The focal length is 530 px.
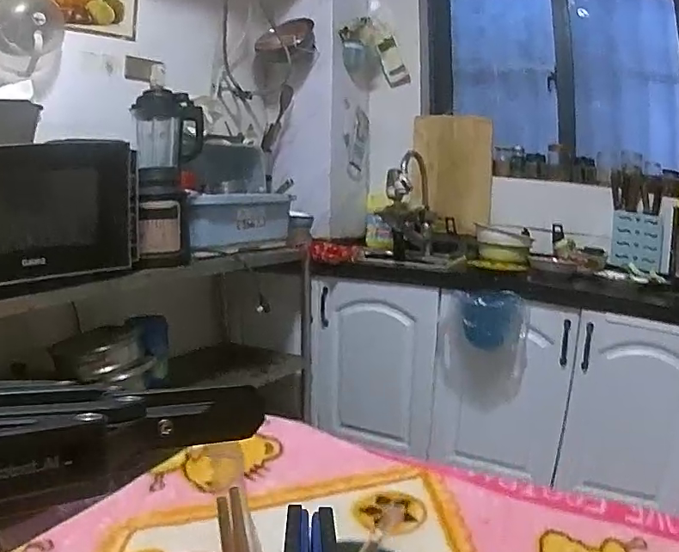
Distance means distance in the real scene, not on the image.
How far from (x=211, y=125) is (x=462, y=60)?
3.596 feet

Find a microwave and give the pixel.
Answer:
(38, 214)

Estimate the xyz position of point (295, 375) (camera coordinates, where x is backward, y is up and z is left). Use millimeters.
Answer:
(-1731, -329, 147)

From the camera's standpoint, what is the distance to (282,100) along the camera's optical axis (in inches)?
76.76

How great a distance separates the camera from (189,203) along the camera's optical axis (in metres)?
1.28

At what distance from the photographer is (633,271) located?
5.294 ft

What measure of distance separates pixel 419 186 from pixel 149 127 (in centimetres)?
98.4

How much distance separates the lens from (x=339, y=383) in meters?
1.72

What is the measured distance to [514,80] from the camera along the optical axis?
1999 mm

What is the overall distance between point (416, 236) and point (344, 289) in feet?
1.31

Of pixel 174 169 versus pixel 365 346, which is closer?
pixel 174 169

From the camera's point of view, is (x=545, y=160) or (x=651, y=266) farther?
(x=545, y=160)

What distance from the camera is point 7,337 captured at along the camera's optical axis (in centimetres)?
115.8

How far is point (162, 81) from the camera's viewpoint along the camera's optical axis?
1574mm

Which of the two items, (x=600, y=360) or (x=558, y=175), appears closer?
(x=600, y=360)

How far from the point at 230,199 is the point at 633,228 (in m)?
1.35

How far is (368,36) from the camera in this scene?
1.99 meters

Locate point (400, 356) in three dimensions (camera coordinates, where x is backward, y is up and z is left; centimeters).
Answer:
(-159.7, -24.3, -18.6)
